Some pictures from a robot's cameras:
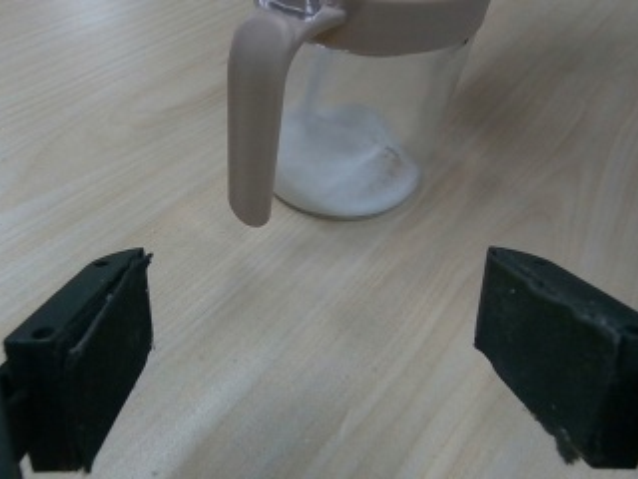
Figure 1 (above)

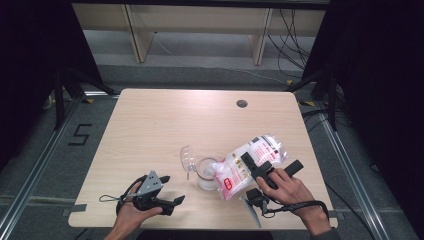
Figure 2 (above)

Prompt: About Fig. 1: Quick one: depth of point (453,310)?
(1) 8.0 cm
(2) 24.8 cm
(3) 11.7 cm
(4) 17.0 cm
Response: (4) 17.0 cm

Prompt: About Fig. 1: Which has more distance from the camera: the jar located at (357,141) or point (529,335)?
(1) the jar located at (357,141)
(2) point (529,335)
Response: (1) the jar located at (357,141)

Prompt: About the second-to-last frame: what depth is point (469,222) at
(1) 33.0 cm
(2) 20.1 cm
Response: (2) 20.1 cm

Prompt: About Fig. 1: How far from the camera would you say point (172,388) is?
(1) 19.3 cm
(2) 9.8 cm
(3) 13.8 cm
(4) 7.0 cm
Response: (3) 13.8 cm

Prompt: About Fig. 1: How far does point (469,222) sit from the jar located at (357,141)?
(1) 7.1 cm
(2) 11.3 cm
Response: (1) 7.1 cm

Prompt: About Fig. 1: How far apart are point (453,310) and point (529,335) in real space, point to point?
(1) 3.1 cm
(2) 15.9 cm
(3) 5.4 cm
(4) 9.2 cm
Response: (4) 9.2 cm

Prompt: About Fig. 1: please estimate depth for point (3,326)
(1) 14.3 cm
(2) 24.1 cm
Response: (1) 14.3 cm

